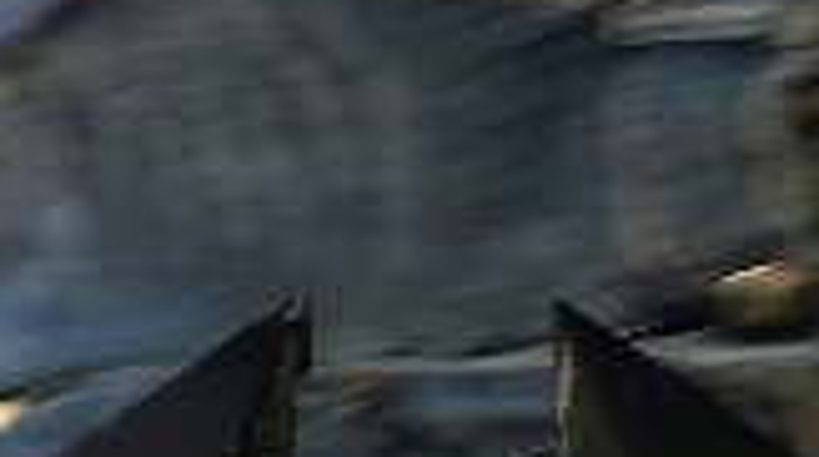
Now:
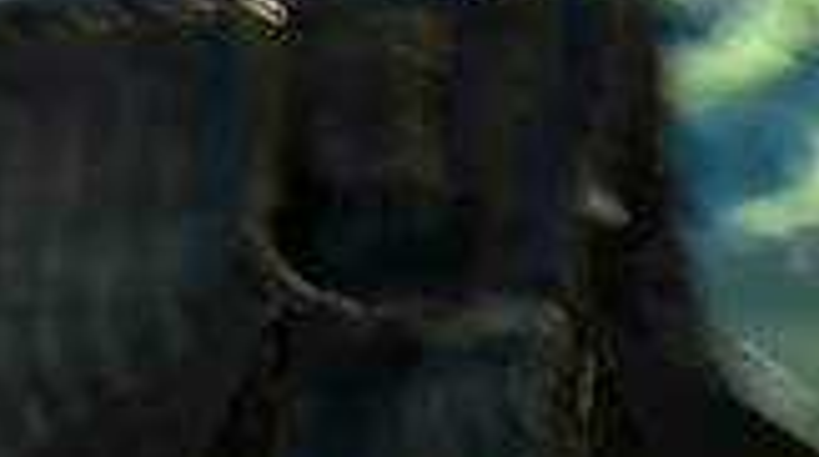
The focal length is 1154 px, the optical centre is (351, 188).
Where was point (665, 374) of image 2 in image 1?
on the gripper
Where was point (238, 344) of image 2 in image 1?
on the gripper
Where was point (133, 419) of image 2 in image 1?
on the gripper
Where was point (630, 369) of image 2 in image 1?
on the gripper
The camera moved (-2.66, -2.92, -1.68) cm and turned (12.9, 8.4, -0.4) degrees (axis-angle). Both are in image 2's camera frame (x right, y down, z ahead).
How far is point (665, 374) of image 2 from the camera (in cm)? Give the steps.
Match in image 1: it moves with the camera, so can't triangulate
Depth by eye ≈ 14.7 cm
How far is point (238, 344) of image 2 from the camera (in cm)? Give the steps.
Match in image 1: it moves with the camera, so can't triangulate
Depth by eye ≈ 15.5 cm
